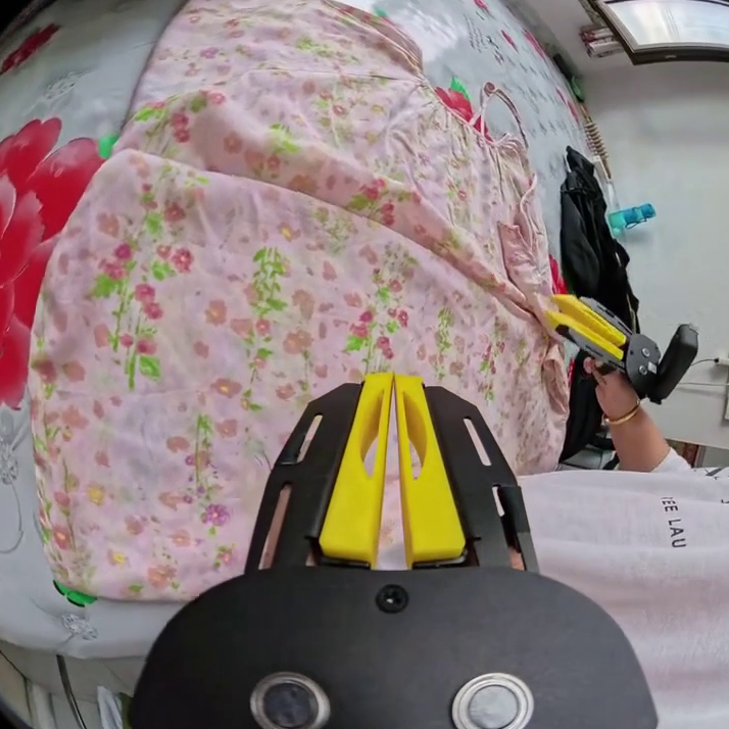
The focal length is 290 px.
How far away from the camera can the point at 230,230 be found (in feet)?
0.531

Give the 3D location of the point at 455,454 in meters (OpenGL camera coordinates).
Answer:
(0.027, -0.027, -0.081)

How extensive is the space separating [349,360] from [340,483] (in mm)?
150

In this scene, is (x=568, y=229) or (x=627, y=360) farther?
(x=568, y=229)

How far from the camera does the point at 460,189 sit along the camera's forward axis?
0.954ft

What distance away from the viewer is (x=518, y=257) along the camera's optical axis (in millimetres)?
353

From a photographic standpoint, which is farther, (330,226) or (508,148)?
(508,148)

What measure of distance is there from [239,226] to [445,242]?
7.26 inches

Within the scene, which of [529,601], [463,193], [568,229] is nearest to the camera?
[529,601]

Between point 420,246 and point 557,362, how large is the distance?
34.7cm

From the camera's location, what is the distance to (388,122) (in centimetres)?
22.7

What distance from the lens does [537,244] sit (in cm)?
39.2

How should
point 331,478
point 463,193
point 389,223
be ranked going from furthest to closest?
1. point 463,193
2. point 389,223
3. point 331,478

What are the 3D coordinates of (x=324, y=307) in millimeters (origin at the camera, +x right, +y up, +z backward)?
(-30, 41, -206)

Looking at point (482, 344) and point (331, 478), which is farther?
point (482, 344)

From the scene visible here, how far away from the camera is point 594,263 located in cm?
49.0

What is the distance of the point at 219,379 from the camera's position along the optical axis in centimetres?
16.8

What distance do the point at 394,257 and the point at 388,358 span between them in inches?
3.38

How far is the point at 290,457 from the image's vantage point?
0.270 feet

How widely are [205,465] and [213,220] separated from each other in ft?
0.497

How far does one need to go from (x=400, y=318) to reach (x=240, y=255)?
14.0 cm

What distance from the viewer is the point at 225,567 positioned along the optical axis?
15.3 cm

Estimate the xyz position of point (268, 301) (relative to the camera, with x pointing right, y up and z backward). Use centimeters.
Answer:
(-6.4, 4.1, -18.2)
